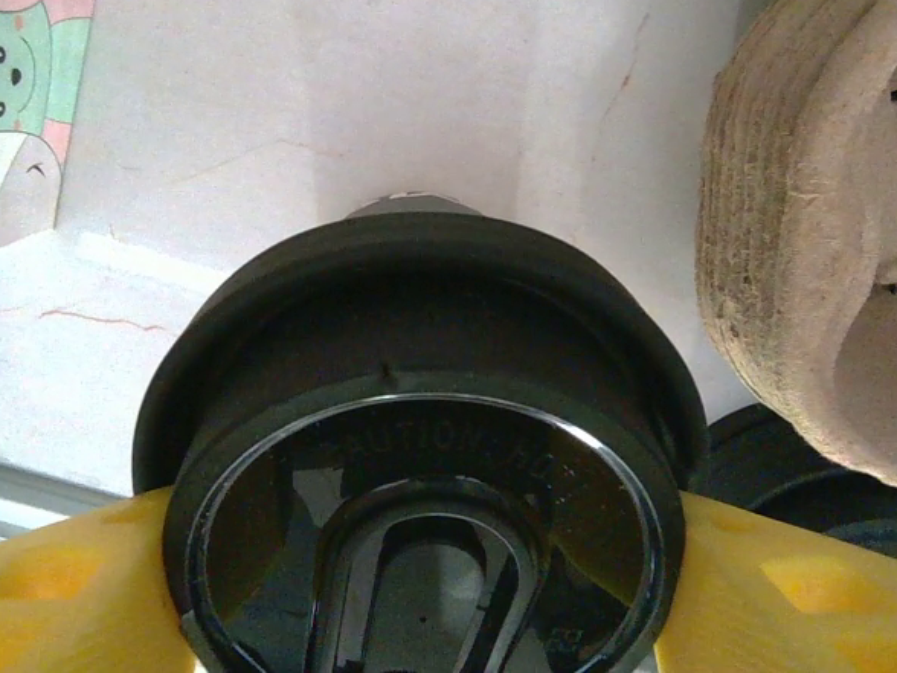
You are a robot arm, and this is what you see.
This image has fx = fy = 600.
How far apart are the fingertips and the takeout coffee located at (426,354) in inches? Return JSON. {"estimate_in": 1.4}
